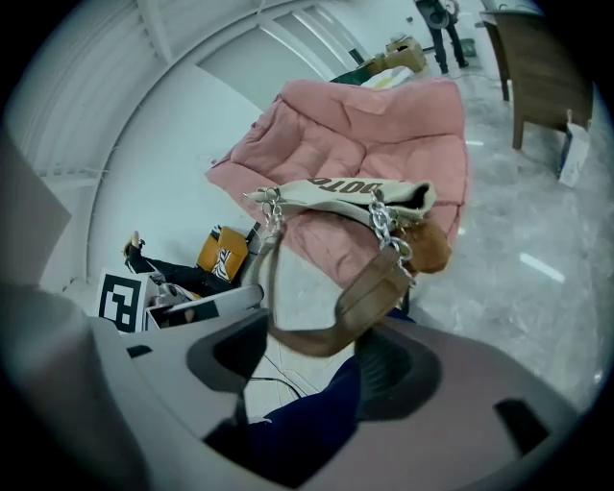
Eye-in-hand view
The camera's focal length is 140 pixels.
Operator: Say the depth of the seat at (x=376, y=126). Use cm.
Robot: 38.6 cm
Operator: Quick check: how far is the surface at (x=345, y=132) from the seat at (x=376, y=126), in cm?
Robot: 14.6 cm
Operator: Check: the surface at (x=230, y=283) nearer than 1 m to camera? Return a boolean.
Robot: false
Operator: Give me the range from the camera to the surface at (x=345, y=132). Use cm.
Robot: 49.5 cm
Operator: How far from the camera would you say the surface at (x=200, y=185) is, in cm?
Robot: 169.1 cm
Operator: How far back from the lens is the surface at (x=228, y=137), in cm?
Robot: 161.8 cm
